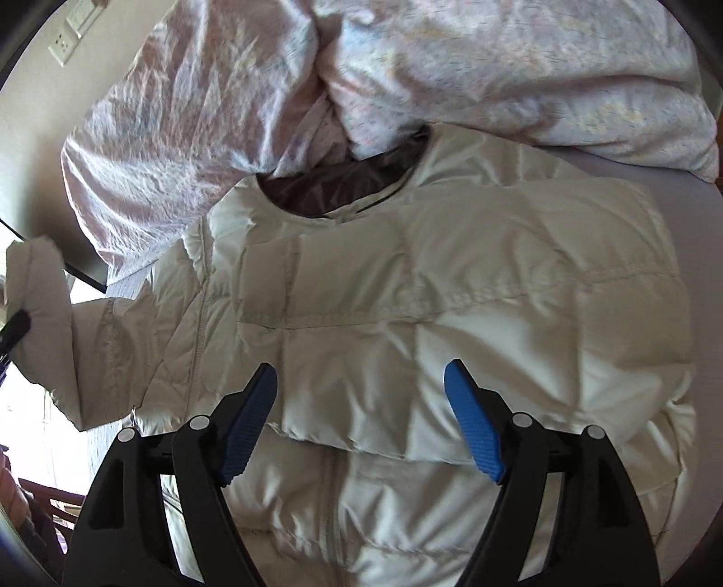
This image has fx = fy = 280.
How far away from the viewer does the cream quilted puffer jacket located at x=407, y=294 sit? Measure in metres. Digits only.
0.178

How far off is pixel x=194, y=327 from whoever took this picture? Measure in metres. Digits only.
0.231

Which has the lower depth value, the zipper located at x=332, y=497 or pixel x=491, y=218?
zipper located at x=332, y=497

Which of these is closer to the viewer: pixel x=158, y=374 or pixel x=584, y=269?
pixel x=584, y=269

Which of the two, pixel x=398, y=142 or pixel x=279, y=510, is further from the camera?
pixel x=398, y=142

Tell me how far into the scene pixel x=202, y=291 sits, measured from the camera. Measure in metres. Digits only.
0.250

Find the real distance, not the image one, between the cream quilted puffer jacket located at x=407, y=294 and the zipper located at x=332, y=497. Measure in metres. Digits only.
0.134

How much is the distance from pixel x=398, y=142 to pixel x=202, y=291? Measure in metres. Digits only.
0.242

